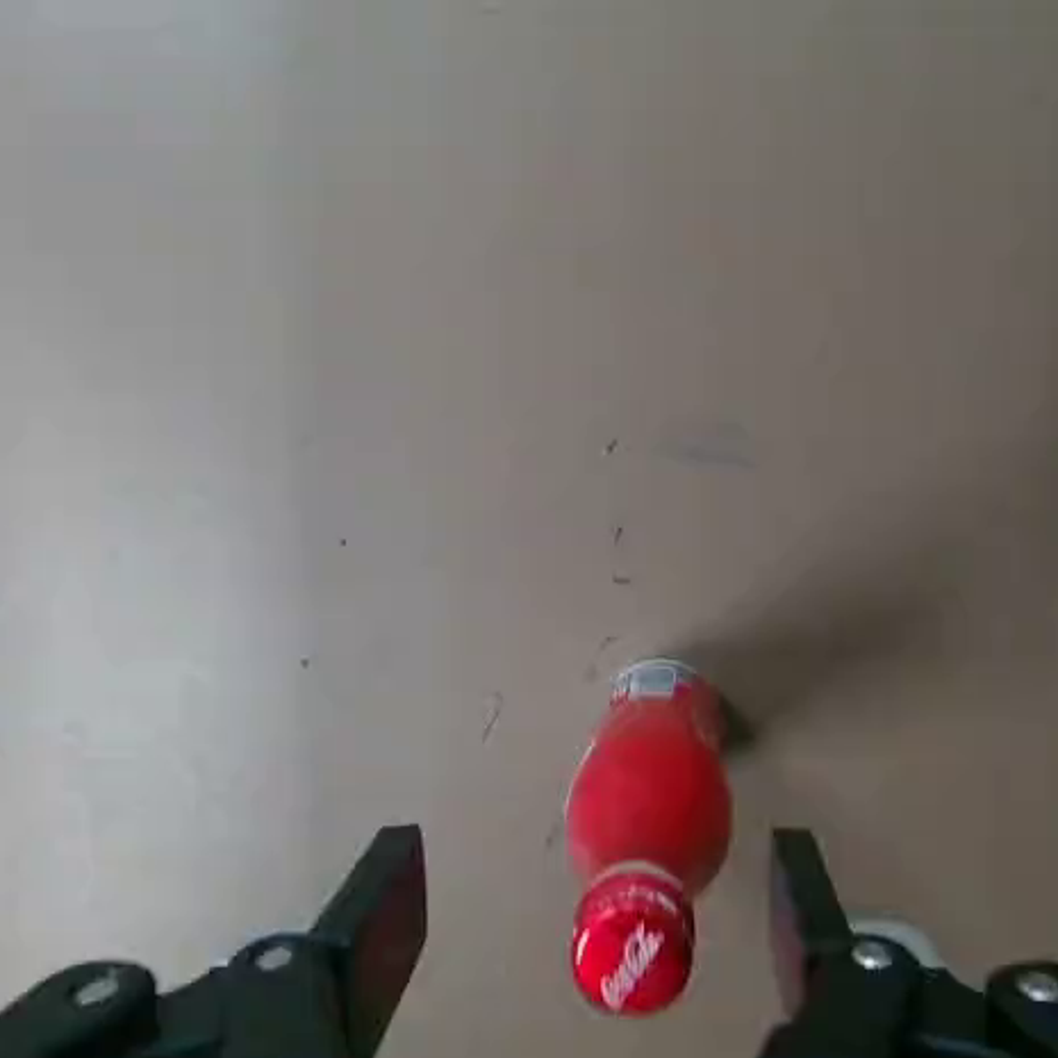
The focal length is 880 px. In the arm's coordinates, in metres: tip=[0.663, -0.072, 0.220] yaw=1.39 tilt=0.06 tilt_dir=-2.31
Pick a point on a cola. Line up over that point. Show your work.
Cola: pixel (647, 833)
Spot straight below the gripper: (657, 638)
Gap right in the picture ≈ 0.003 m
Gap up in the picture ≈ -0.024 m
Picture right, in the arm's axes = (cos(yaw), sin(yaw)) = (cos(1.39), sin(1.39)) = (0.180, 0.984)
Picture up, in the arm's axes = (-sin(yaw), cos(yaw)) = (-0.984, 0.180)
Move = gap right × picture right + gap up × picture up = 0.003 × (0.180, 0.984) + (-0.024) × (-0.984, 0.180) = (0.024, -0.001) m
Goal = tip + move = (0.663, -0.072) + (0.024, -0.001) = (0.687, -0.073) m
Distance to move = √(0.024² + (-0.001)²) = 0.024 m
Lined up before the move (within 0.02 m)? 0.024 ≥ 0.02, so no
